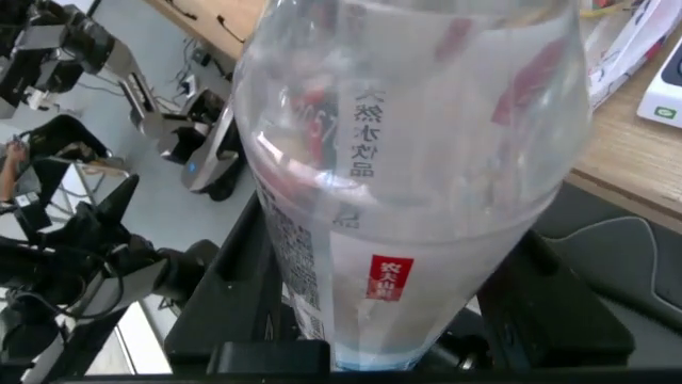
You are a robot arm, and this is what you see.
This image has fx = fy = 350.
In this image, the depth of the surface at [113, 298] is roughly 50.7cm.
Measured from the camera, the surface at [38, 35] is 99.0cm away.
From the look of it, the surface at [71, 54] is 109.9cm from the camera.
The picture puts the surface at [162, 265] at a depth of 56.8cm.
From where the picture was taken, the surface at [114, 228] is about 51.7cm away.
